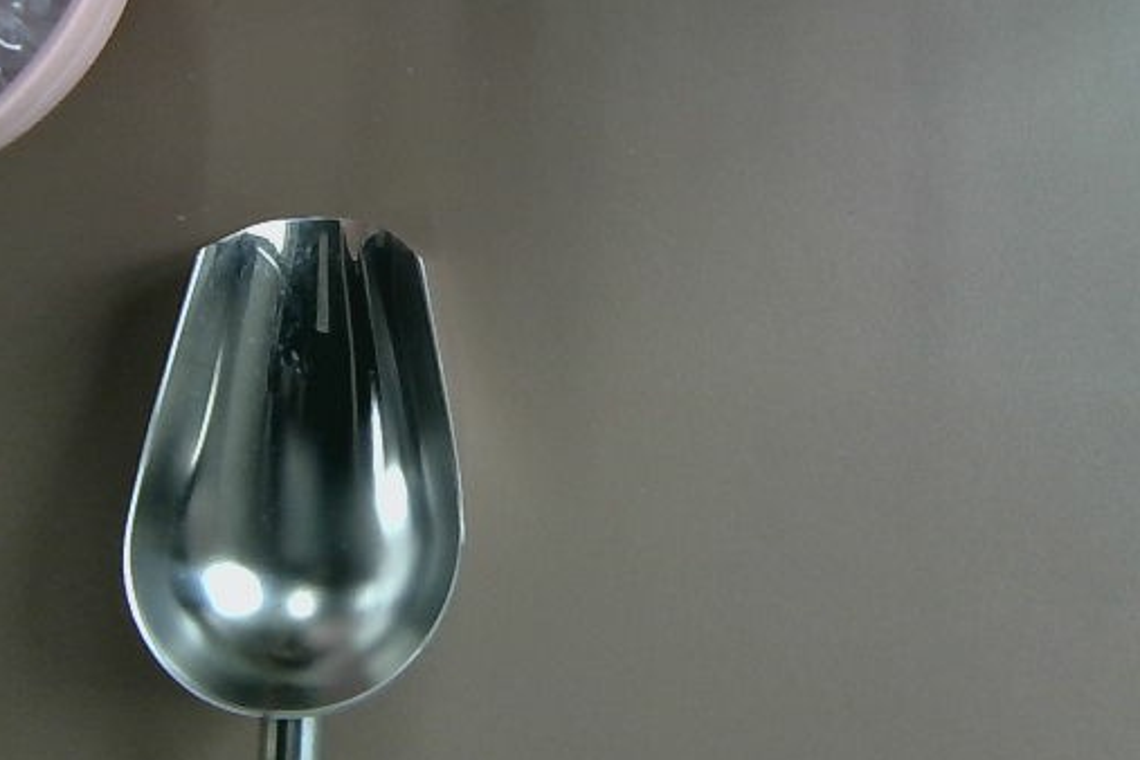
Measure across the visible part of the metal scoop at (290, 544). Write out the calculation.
True span ≈ 14.6 cm
Opposite edges: (248, 714), (369, 232)
Apparent span = √((369 - 248)² + (714 - 232)²) = 497 px
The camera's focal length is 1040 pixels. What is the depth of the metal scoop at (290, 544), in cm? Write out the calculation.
Distance = focal length × true span / apparent span = 1040 × 14.6 / 497 = 30.6 cm
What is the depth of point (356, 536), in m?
0.310
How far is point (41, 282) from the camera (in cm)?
33.6
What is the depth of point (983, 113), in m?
0.352
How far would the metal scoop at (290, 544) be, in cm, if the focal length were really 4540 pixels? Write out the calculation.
Distance = focal length × true span / apparent span = 4540 × 14.6 / 497 = 133.4 cm
